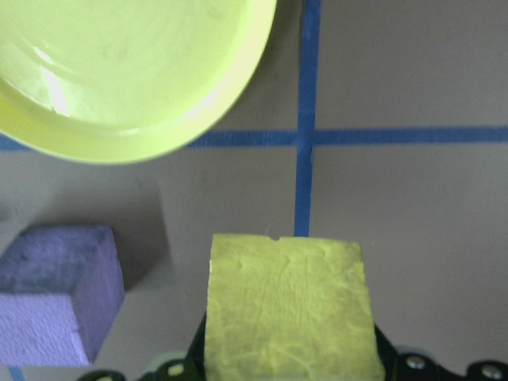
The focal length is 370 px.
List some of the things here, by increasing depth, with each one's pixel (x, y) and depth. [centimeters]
1. purple foam block: [62, 292], 19.1 cm
2. yellow plate: [91, 81], 19.7 cm

